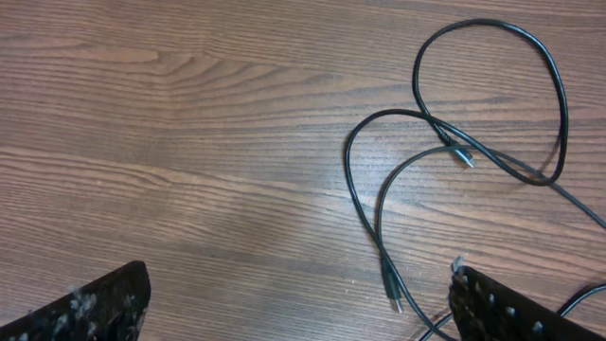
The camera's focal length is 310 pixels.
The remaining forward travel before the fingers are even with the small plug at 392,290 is 14 centimeters.
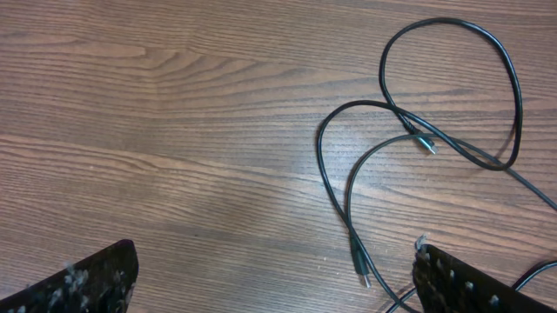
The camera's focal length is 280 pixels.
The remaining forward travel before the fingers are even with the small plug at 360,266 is 14 centimeters.
